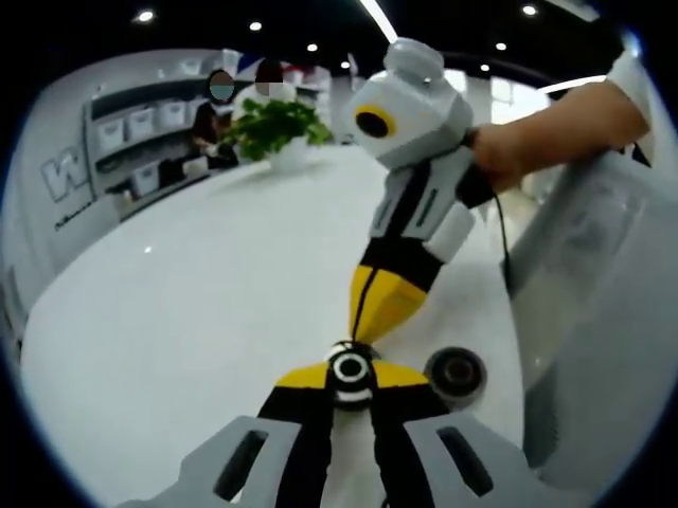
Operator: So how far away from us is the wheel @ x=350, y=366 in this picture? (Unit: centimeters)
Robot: 12.5 cm.
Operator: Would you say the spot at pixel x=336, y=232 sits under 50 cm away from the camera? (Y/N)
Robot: Y.
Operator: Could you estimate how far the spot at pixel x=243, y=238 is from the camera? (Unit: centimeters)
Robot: 32.7 cm.
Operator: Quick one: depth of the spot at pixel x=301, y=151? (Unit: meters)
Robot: 0.719 m.
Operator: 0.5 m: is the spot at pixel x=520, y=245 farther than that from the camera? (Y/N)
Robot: N.
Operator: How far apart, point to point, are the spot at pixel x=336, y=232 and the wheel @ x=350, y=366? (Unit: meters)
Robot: 0.221 m.
